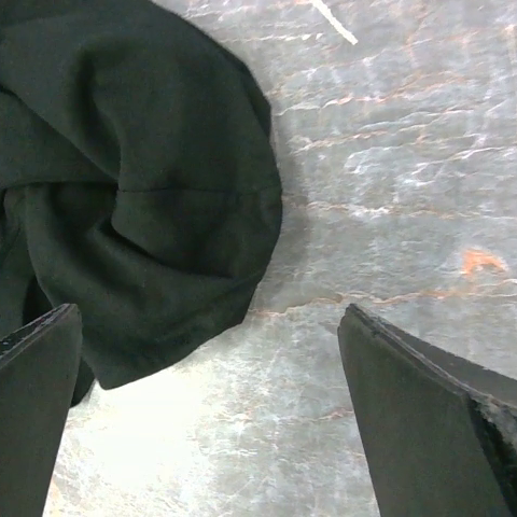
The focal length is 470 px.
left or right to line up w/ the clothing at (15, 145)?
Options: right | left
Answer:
left
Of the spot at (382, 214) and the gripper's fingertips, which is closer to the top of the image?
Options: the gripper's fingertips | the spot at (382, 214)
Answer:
the spot at (382, 214)
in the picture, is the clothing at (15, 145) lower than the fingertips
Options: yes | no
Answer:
no
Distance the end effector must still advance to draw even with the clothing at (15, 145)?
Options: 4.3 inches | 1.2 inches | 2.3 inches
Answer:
4.3 inches
